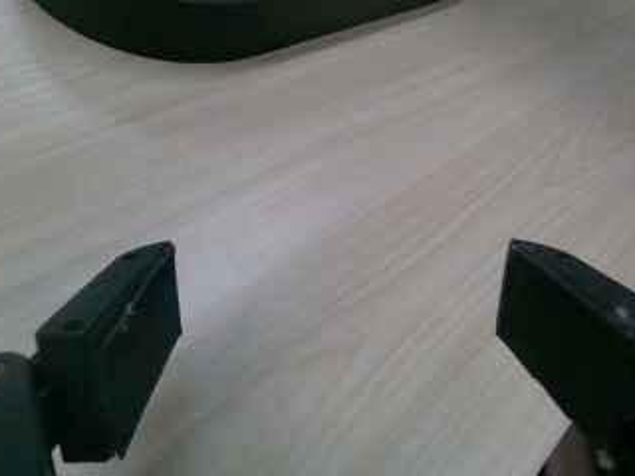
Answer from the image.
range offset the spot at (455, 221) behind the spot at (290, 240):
0.030 meters
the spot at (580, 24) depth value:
0.322 meters
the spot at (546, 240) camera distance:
0.203 meters
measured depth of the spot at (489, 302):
0.176 meters
